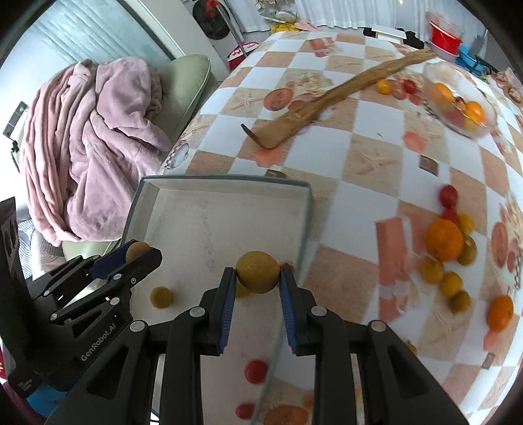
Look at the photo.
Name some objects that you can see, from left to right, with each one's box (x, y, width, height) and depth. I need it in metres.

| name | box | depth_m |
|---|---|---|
| green chair | [62, 54, 157, 206] | 0.562 |
| white rectangular tray | [123, 176, 189, 249] | 0.214 |
| wooden spatula | [241, 49, 195, 100] | 0.221 |
| red cherry tomato | [245, 360, 23, 24] | 0.138 |

